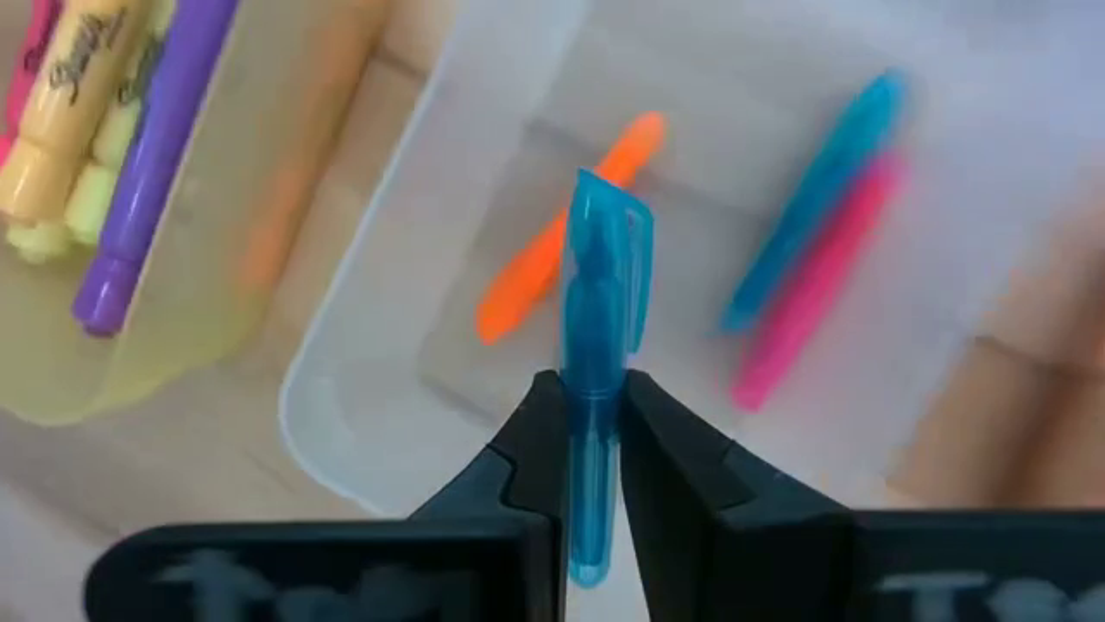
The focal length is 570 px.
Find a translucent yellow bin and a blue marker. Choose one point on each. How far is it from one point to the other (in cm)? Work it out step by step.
Translucent yellow bin: at (282, 87), depth ≈ 16.5 cm
Blue marker: at (860, 135), depth ≈ 17.2 cm
Offset in the image plane ≈ 17.4 cm
Depth offset = 17.2 - 16.5 = 0.7 cm
Straight-line distance = sqrt(offset in the image plane^2 + depth offset^2) = sqrt(17.4^2 + 0.7^2) = 17.4 cm
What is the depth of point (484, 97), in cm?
19.4
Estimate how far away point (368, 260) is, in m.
0.203
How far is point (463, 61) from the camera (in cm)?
19.4
